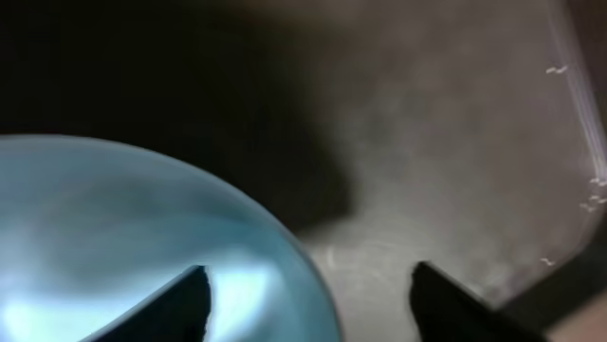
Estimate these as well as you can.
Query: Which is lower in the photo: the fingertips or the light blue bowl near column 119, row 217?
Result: In the photo, the fingertips appear lower than the light blue bowl near column 119, row 217.
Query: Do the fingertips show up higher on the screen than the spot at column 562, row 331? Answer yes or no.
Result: Yes.
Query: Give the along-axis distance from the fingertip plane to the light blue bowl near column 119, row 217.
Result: 0.9 centimeters or so.
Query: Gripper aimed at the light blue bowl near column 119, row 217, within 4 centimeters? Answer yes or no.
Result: No
